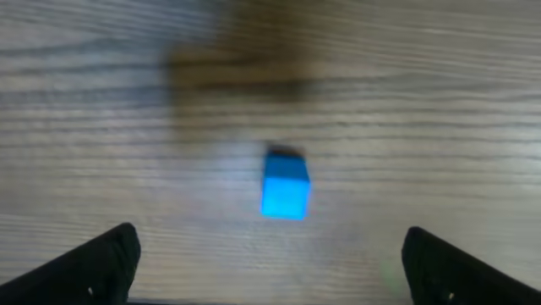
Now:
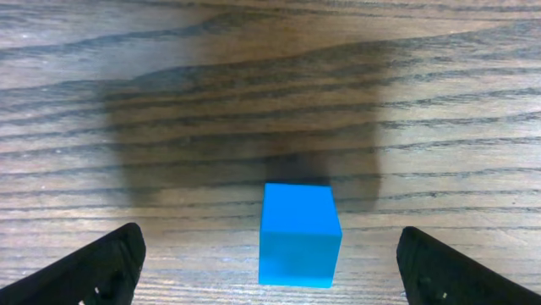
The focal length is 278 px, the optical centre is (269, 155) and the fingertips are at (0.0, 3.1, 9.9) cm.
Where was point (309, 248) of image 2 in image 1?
[293, 191]
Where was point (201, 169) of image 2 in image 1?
[226, 146]
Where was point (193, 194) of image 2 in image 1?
[219, 162]
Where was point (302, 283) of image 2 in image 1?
[287, 214]
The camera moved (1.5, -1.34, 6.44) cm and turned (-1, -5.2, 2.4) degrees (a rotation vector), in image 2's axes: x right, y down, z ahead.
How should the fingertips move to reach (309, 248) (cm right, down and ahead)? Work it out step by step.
In image 1: (293, 191)
Lens distortion: small
Corrected for the turn = (293, 191) rotated by (1, 5.2, -2.4) degrees = (320, 185)
Shift in y = 185 − 248 = -63 px
Pixels from centre = 185 − 155 = 30 px
Depth = (focal length × move down − pixels from centre × move ahead) ÷ shift = (278 × (-1.34) − 30 × 6.44) ÷ (-63) = (-372.52 − 193.2) ÷ (-63) = -565.72 ÷ (-63) = 9.0 cm
Right of the camera = (x − centre x) × depth ÷ focal length = (309 − 269) × 9.0 ÷ 278 = 1.3 cm
Down from the camera = (y − centre y) × depth ÷ focal length = (248 − 155) × 9.0 ÷ 278 = 3.0 cm
From the fingertips = (right, down, depth) − fingertips = (1.3, 3.0, 9.0) − (0.0, 3.1, 9.9) = (1.3, -0.1, -0.9) cm
Is that point where the fingertips would close? yes
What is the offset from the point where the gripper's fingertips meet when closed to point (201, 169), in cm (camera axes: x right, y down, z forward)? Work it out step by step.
In image 1: (226, 146)
Lens distortion: small
Corrected for the turn = (226, 146) rotated by (1, 5.2, -2.4) degrees = (251, 143)
Shift in x = 251 − 201 = 50 px
Pixels from centre = 251 − 269 = -18 px
Depth = (focal length × move right − pixels from centre × move ahead) ÷ shift = (278 × 1.5 − (-18) × 6.44) ÷ 50 = (417 − (-115.92)) ÷ 50 = 532.92 ÷ 50 = 10.7 cm
Right of the camera = (x − centre x) × depth ÷ focal length = (201 − 269) × 10.7 ÷ 278 = -2.6 cm
Down from the camera = (y − centre y) × depth ÷ focal length = (169 − 155) × 10.7 ÷ 278 = 0.5 cm
From the fingertips = (right, down, depth) − fingertips = (-2.6, 0.5, 10.7) − (0.0, 3.1, 9.9) = (-2.6, -2.6, 0.8) cm
Is that point where the fingertips would close? no
